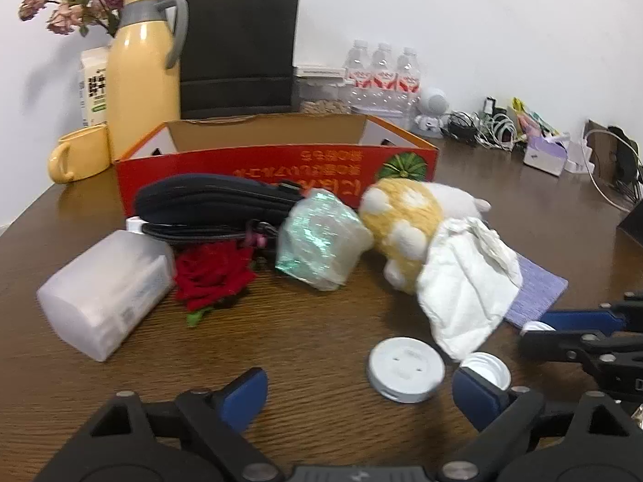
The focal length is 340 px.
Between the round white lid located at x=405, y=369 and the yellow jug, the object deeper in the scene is the yellow jug.
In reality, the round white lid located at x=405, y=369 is 41 millimeters wide.
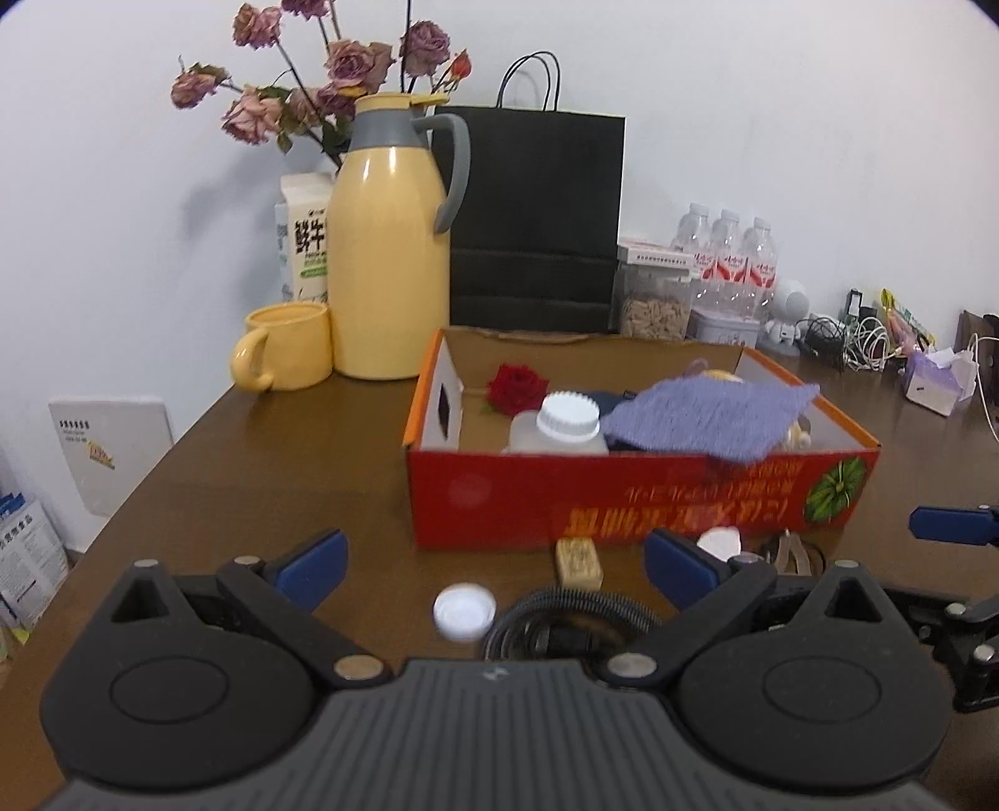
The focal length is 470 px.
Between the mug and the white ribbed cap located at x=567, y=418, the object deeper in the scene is the mug.
